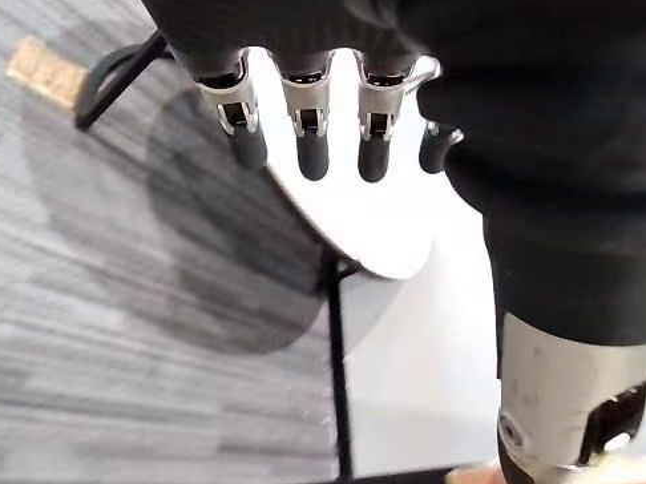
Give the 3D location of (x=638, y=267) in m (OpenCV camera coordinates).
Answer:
(0.048, 0.004, 0.057)

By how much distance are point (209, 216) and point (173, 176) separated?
111 millimetres

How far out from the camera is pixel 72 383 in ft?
2.211

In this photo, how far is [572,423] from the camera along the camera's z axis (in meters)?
0.076

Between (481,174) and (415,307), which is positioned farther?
(415,307)

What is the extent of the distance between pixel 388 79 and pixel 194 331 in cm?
80.7

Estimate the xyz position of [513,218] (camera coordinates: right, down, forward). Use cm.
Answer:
(3.0, -0.4, 6.2)

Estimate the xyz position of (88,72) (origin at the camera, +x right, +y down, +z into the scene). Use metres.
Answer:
(-0.464, -0.334, 0.873)

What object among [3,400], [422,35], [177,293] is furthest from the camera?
[177,293]

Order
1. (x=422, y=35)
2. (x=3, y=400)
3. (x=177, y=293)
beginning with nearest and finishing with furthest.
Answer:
(x=422, y=35), (x=3, y=400), (x=177, y=293)

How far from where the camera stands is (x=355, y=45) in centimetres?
8.6

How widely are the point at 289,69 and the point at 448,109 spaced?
0.257 ft

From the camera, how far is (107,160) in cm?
84.1

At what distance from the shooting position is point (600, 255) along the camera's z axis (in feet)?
0.189

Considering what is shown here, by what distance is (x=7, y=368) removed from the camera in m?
0.625

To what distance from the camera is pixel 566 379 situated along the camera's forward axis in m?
0.072

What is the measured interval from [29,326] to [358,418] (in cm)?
71.4

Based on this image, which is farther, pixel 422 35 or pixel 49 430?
pixel 49 430

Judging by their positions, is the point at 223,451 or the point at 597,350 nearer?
the point at 597,350

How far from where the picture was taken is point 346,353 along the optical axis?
1.085m

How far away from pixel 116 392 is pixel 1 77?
1.907ft

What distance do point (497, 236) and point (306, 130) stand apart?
112 millimetres

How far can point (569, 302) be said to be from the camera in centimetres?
6.5
